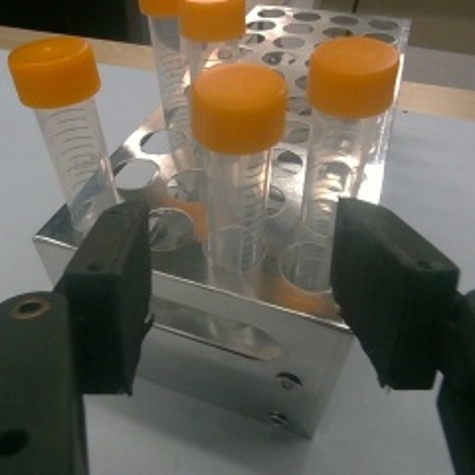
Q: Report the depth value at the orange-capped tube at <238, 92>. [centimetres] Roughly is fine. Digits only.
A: 9
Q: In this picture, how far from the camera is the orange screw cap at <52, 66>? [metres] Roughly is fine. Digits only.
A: 0.10
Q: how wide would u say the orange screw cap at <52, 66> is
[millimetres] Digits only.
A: 20
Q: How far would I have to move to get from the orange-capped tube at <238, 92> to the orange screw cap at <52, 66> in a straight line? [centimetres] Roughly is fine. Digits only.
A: 5
